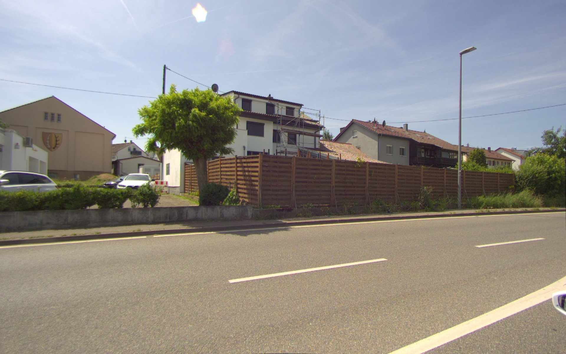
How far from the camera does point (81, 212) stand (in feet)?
25.8

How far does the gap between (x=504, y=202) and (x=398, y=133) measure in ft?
83.8

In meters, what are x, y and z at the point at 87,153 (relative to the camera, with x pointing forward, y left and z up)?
(46.26, 31.47, 3.98)

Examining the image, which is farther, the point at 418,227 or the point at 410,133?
the point at 410,133

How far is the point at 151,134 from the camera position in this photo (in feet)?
33.9

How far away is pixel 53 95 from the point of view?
43612 millimetres

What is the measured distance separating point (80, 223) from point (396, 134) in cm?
3923

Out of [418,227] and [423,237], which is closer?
[423,237]

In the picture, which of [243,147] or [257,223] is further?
[243,147]

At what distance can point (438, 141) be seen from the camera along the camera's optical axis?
146 feet

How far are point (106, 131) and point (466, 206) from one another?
51.3m

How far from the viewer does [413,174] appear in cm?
1443

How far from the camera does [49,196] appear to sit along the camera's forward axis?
7.70 metres

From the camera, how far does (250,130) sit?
83.1 feet

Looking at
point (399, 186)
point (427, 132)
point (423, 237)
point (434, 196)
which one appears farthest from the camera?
point (427, 132)

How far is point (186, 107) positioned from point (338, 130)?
1461 inches

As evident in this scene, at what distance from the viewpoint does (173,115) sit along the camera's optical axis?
8.86 metres

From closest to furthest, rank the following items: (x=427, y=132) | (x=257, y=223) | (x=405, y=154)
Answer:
(x=257, y=223) → (x=405, y=154) → (x=427, y=132)

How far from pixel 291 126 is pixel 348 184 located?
736 inches

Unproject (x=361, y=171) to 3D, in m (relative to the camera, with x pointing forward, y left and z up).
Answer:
(12.59, -3.31, 0.32)

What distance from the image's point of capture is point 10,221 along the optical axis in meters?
7.18

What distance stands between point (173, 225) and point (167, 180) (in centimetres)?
1632

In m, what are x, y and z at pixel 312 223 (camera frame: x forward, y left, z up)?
(9.43, -0.90, -1.38)
